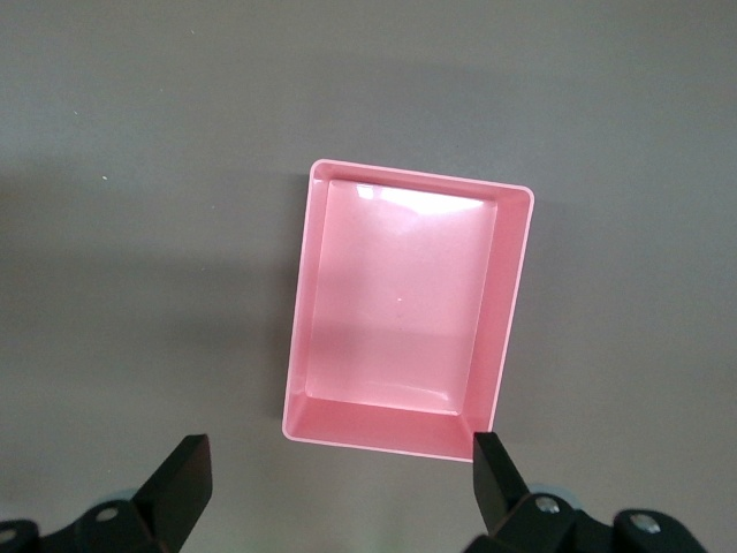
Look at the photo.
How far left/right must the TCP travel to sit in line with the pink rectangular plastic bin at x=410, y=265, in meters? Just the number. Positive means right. 0.066
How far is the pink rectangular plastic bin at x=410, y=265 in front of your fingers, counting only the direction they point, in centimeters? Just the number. 42.4
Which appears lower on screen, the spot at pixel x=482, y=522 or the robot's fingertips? the spot at pixel x=482, y=522
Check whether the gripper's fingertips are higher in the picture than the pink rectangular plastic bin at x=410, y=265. no
